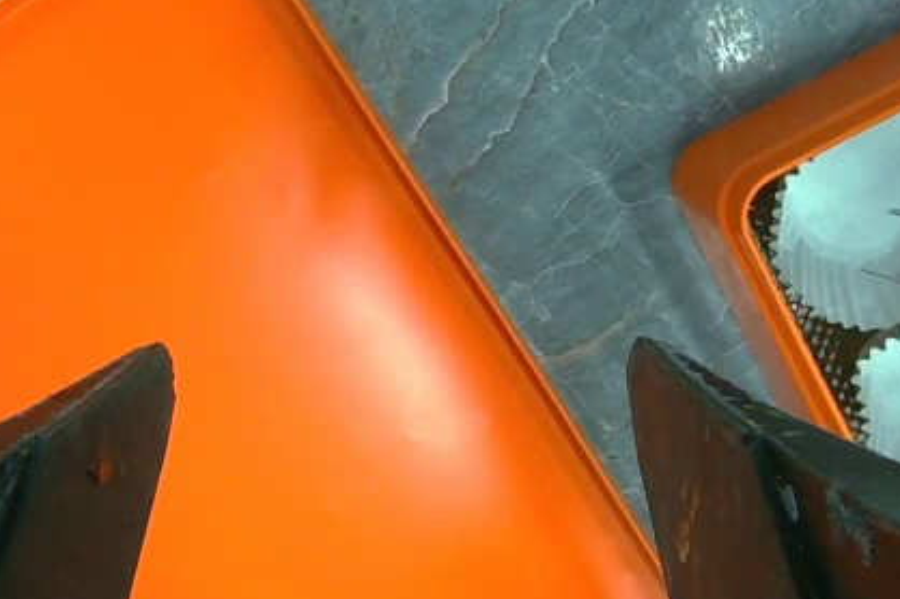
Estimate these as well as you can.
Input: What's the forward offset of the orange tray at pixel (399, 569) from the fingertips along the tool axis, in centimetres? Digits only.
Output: 2.8
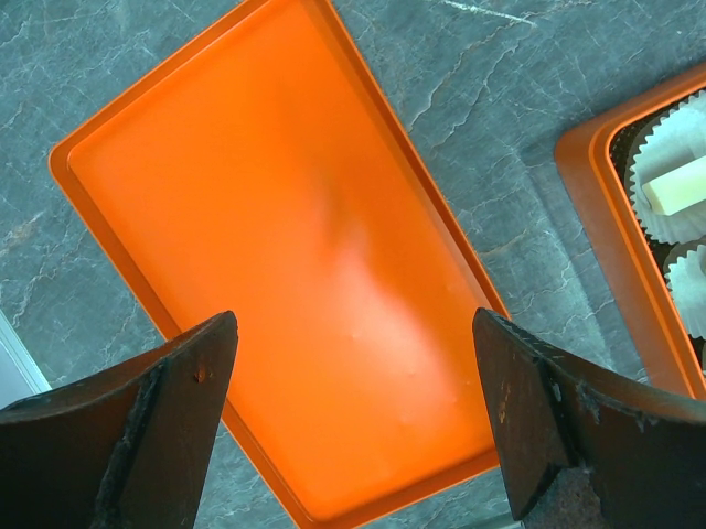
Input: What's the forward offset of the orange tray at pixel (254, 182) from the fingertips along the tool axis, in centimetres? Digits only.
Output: 13.3
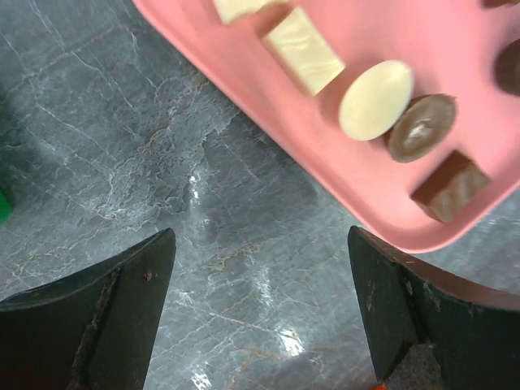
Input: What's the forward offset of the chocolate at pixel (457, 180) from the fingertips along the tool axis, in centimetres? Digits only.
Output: 2.9
